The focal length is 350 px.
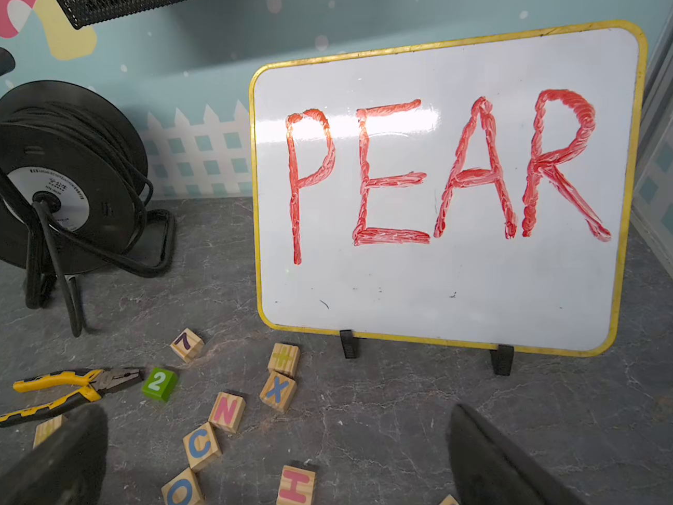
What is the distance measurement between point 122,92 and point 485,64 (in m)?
0.578

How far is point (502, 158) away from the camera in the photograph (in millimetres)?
360

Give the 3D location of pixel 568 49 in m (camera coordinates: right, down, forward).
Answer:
(0.200, -0.167, 0.337)

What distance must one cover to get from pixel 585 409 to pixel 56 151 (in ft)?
2.042

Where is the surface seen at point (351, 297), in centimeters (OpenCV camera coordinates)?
(1.4, 4.6, 40.1)

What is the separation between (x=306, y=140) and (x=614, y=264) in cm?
30.9

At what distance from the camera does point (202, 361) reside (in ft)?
1.385

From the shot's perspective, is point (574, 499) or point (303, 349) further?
point (303, 349)

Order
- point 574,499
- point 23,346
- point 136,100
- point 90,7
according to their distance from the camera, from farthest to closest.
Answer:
point 136,100, point 23,346, point 90,7, point 574,499

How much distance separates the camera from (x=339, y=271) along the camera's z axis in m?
0.397

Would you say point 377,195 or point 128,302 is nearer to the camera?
point 377,195

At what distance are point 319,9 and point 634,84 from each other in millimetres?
361

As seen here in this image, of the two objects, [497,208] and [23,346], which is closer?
[497,208]

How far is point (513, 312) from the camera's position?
0.388m

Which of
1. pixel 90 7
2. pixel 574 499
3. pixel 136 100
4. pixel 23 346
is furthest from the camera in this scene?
pixel 136 100

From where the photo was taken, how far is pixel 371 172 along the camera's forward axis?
372 mm

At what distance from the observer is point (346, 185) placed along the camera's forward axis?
1.238 feet

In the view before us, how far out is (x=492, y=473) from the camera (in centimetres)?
8.6

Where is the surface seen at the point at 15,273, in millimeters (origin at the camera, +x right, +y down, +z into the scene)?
(-592, 37, 556)

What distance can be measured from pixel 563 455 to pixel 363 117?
0.336 meters

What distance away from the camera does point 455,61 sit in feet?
1.136

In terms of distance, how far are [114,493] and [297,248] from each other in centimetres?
29.9

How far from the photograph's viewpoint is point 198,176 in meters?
0.674
